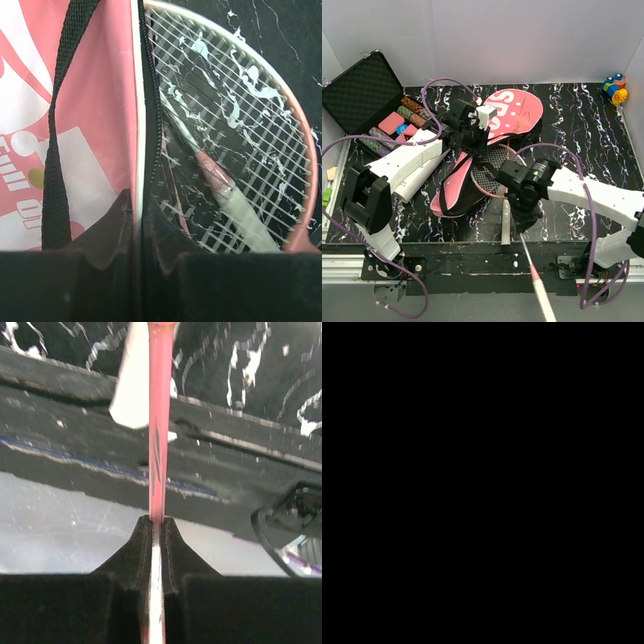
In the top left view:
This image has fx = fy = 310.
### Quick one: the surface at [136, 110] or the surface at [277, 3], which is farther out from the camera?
The more distant is the surface at [277, 3].

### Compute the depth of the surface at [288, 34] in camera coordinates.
Depth: 0.320 m.

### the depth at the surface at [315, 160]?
About 0.359 m from the camera.

